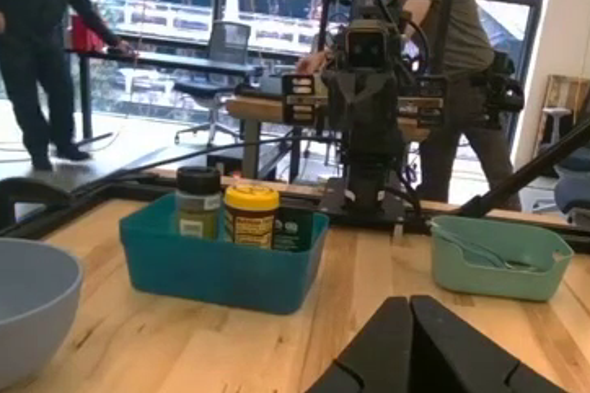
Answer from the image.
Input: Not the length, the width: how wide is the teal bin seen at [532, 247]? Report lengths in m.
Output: 0.149
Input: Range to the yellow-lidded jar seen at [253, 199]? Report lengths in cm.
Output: 47.2
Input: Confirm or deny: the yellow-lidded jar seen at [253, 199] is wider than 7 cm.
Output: nope
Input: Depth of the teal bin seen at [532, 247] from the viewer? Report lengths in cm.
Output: 66.0
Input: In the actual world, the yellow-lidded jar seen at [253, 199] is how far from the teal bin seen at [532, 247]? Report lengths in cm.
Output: 36.4
